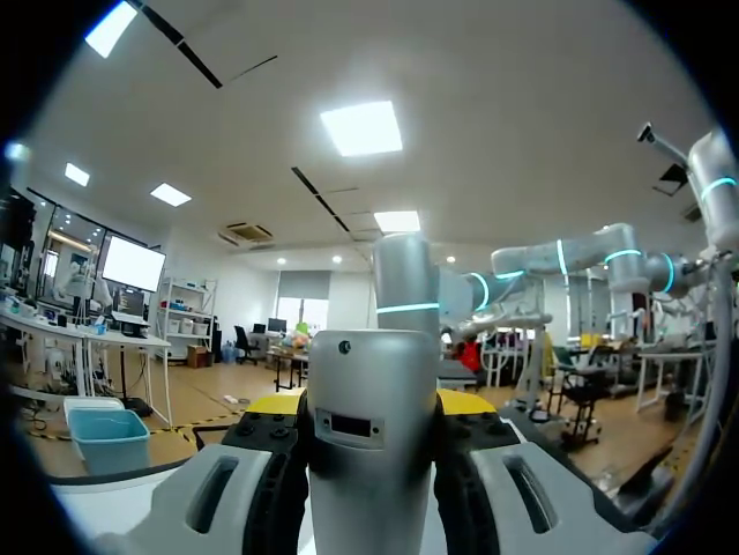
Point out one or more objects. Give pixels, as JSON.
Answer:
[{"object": "small dark label", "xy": [350, 424]}, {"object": "probe", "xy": [372, 439]}]

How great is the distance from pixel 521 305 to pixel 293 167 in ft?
8.98

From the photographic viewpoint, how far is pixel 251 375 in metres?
3.77

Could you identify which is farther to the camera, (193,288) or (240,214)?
(193,288)

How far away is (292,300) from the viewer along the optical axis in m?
5.68

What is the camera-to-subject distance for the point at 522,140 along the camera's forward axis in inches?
63.35

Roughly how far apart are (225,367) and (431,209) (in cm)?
454.9

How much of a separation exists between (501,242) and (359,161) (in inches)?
111.82

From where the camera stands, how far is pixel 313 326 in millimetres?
5460

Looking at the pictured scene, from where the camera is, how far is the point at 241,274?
5205 millimetres

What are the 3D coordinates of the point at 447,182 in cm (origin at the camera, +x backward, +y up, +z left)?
(-246.4, 115.9, -80.2)

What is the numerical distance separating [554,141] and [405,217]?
7.451 feet

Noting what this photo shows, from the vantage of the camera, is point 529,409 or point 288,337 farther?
point 288,337

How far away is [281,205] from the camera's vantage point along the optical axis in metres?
3.10

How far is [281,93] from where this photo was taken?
1.33m

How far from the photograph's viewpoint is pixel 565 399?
2456 millimetres

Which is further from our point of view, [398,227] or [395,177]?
[398,227]

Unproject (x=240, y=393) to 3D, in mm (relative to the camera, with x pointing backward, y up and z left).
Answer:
(-2682, -1433, 1795)
